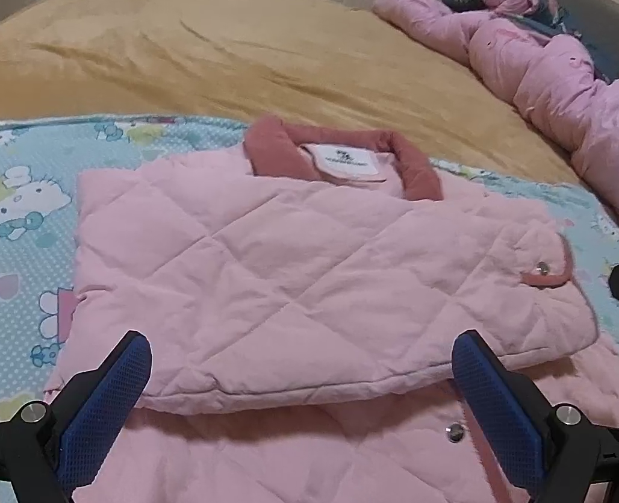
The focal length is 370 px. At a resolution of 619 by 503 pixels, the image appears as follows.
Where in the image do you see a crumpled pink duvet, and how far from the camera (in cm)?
(552,79), 73.1 cm

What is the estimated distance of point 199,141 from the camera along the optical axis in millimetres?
410

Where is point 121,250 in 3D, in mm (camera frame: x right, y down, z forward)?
(-124, 0, 223)

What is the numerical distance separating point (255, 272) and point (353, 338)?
2.97 inches

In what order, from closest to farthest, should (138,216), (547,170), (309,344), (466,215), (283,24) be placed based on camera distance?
(309,344) < (138,216) < (466,215) < (547,170) < (283,24)

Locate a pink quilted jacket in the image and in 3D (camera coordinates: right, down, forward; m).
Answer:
[312,285], at (0.002, 0.021, 0.236)

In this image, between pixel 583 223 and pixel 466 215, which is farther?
pixel 583 223

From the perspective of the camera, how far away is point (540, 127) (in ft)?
2.728

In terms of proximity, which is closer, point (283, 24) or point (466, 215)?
point (466, 215)

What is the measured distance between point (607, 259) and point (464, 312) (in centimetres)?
49.1

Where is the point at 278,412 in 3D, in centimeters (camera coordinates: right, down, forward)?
(-1.9, 10.3, 22.1)

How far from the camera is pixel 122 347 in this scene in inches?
3.88

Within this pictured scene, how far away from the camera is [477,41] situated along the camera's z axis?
1.014 m

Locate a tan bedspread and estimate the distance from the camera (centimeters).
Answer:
(210, 50), 64.9 centimeters

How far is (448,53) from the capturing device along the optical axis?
1143mm

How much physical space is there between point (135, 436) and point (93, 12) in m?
1.101

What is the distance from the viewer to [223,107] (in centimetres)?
48.2

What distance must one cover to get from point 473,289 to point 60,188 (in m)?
0.398

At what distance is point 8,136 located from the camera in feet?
1.130

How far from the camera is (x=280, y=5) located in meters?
1.101
